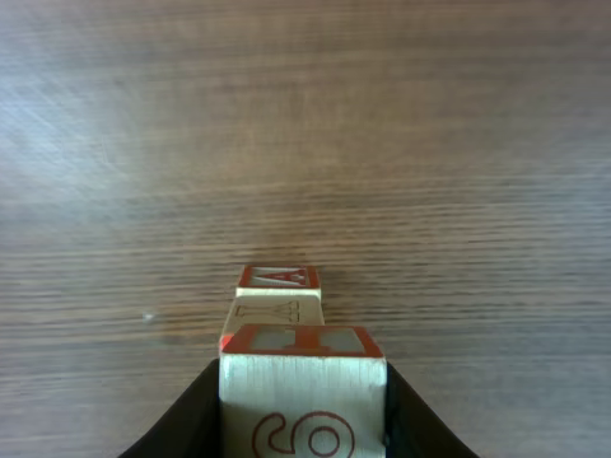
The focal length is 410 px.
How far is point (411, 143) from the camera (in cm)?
16.5
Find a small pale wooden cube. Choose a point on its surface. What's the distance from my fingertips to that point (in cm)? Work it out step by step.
Where the fingertips would meet: pixel (300, 379), depth ≈ 9.5 cm
Small pale wooden cube: pixel (303, 373), depth ≈ 7.6 cm
Ahead = object depth - fingertip depth = 7.6 - 9.5 = -1.9 cm
Right of the fingertips ≈ 0.1 cm
Down from the fingertips ≈ -0.8 cm
Straight-line distance = √(ahead² + right² + down²) = √((-1.9)² + 0.1² + (-0.8)²) = 2.1 cm
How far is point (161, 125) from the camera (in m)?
0.161
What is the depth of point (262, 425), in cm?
7.6
